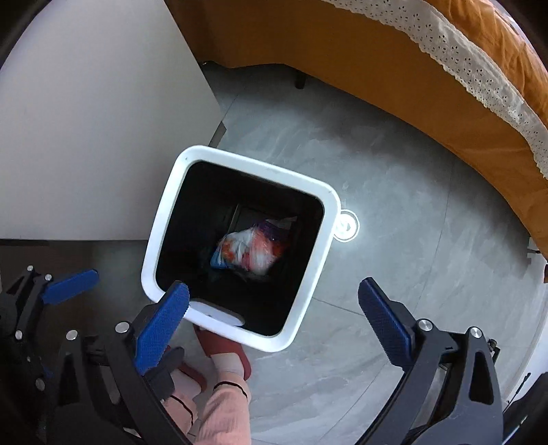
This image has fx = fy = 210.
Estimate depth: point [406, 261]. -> Seen from the camera, point [406, 261] lies at a depth of 0.497 meters.
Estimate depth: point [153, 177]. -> Seen from the camera, point [153, 177] lies at a depth of 0.320 meters.
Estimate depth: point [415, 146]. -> Seen from the camera, point [415, 146] lies at a depth of 0.511 meters.
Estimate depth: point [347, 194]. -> Seen from the camera, point [347, 194] lies at a depth of 0.518 meters.
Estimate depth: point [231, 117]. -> Seen from the camera, point [231, 117] lies at a depth of 0.550 meters.
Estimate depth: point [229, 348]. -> Seen from the camera, point [229, 348] lies at a depth of 0.466 meters.
